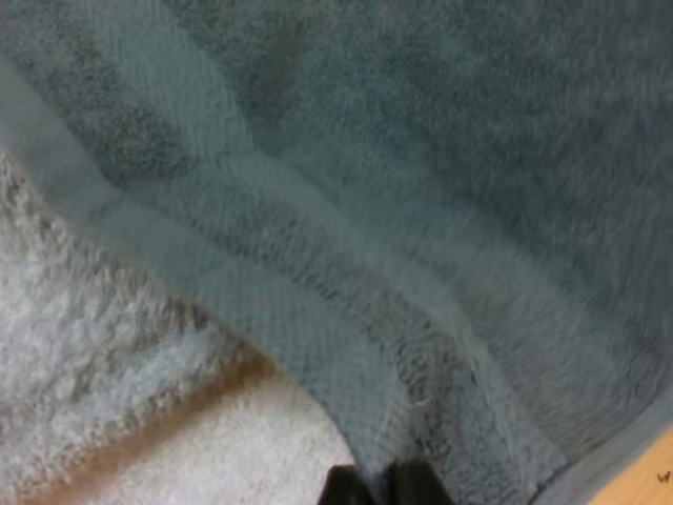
From the viewpoint of this shot, is pixel (x=439, y=98) under 4.3 in away?
Options: No | Yes
No
I want to know how far pixel (x=73, y=440) is from the camera.
Options: 4.0 in | 1.1 in | 7.4 in | 2.1 in
7.4 in
What is the distance between the camera and pixel (x=489, y=184)?
Options: 24.8 in | 3.8 in | 13.2 in | 7.0 in
7.0 in
How far is pixel (x=484, y=159) from me, looking through this camera?
Options: 21.5 in | 7.1 in | 12.3 in
7.1 in
From the camera's point of view, is pixel (x=291, y=80) more than 11 in away?
Options: No | Yes
No
How far back from the lens is pixel (x=3, y=450)?
Options: 10.1 in | 5.1 in | 7.2 in
7.2 in
Has pixel (x=504, y=165) got more than 20 in of space between it and the camera?
Options: No | Yes
No
Taking depth into account, what's the distance between pixel (x=3, y=450) and pixel (x=73, y=440)?
0.7 in
